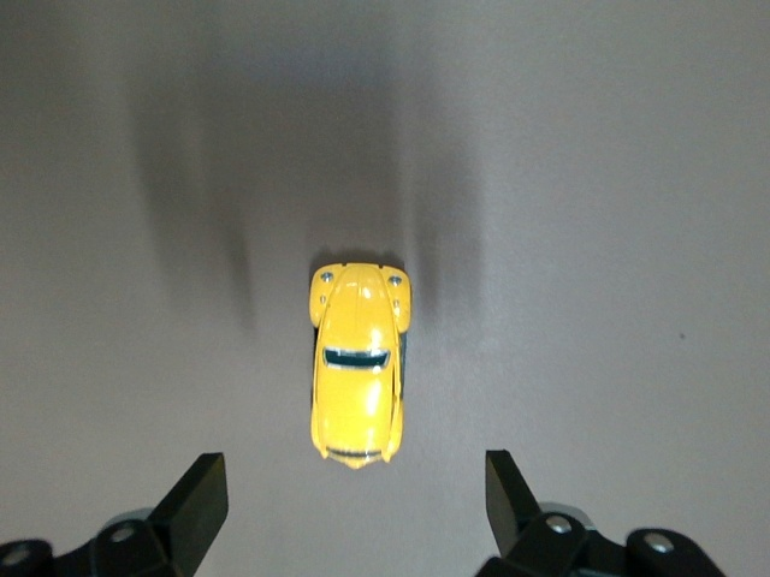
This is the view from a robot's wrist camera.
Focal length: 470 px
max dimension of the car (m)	0.097
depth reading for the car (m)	0.195
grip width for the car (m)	0.038
